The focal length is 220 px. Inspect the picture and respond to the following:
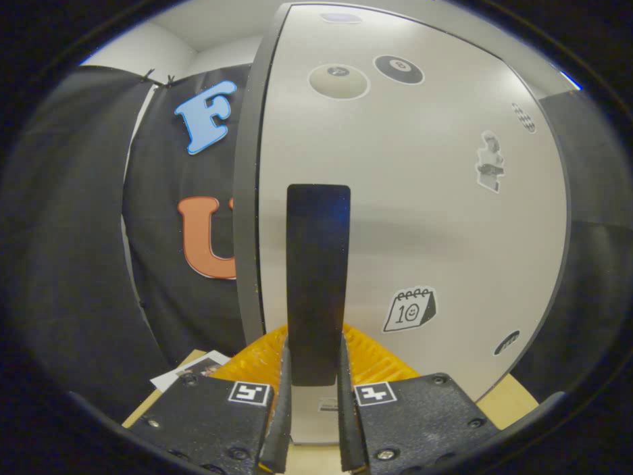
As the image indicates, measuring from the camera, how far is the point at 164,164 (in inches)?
28.20

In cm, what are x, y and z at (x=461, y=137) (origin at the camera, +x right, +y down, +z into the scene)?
(14.3, -11.3, 15.5)

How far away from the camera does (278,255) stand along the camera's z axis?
0.531 ft

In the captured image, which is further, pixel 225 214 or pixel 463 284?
pixel 225 214

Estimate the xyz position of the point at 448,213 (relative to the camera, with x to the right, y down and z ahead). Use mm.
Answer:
(116, -24, 165)

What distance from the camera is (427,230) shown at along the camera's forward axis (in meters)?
0.166

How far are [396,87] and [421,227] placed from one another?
15.6cm

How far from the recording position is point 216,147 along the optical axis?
72.3 cm

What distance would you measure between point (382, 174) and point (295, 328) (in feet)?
0.458

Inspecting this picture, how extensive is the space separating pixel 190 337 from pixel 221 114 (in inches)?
43.85

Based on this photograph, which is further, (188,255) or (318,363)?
(188,255)

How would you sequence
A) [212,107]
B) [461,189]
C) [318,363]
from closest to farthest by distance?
[318,363] < [461,189] < [212,107]

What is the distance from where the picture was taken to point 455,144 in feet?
0.513

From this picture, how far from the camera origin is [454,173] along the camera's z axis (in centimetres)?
16.0

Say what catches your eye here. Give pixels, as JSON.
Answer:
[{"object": "cabinet", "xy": [246, 197]}, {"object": "tall black handle", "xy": [317, 265]}]

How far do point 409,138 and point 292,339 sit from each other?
19.5 cm

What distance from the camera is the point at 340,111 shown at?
15.0 cm

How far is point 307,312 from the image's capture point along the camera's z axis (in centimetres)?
11.5
